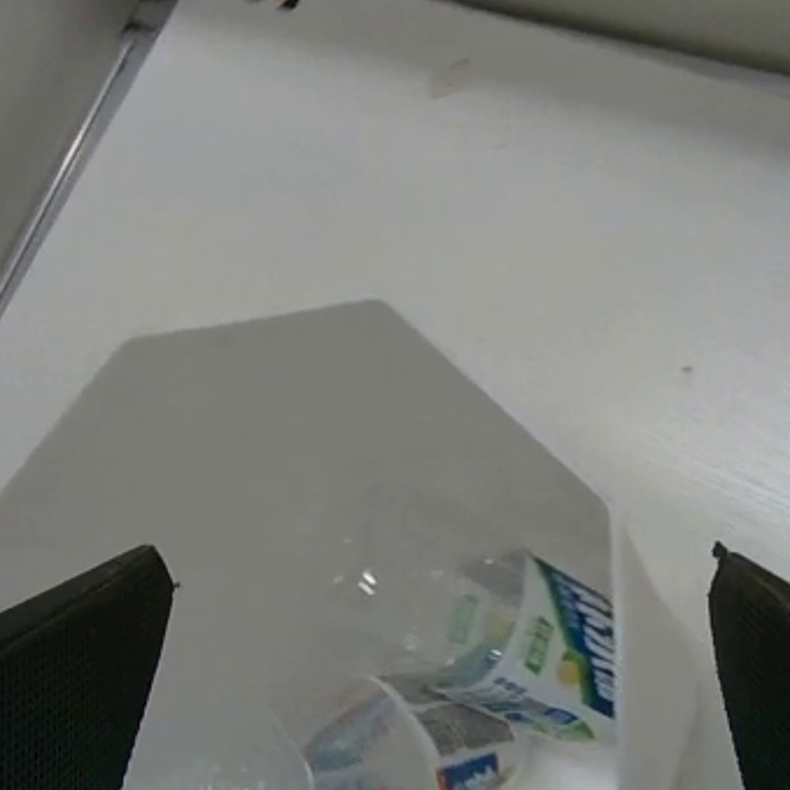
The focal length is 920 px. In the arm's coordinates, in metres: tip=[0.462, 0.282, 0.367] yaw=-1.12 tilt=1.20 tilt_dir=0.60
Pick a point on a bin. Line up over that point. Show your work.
Bin: pixel (31, 511)
Going straight down, the gripper lands at: (714, 687)
Error right in the image ≈ -0.167 m
Error up in the image ≈ 0.041 m
Image right, in the arm's axes = (cos(yaw), sin(yaw)) = (cos(-1.12), sin(-1.12)) = (0.436, -0.900)
Image up, in the arm's axes = (-sin(yaw), cos(yaw)) = (0.900, 0.436)
Move = error right × image right + error up × image up = -0.167 × (0.436, -0.900) + 0.041 × (0.900, 0.436) = (-0.036, 0.168) m
New position = tip + move = (0.462, 0.282) + (-0.036, 0.168) = (0.426, 0.450) m
Distance to move = √((-0.036)² + 0.168²) = 0.172 m
Lined up before moving (within 0.02 m)? 0.172 ≥ 0.02, so no
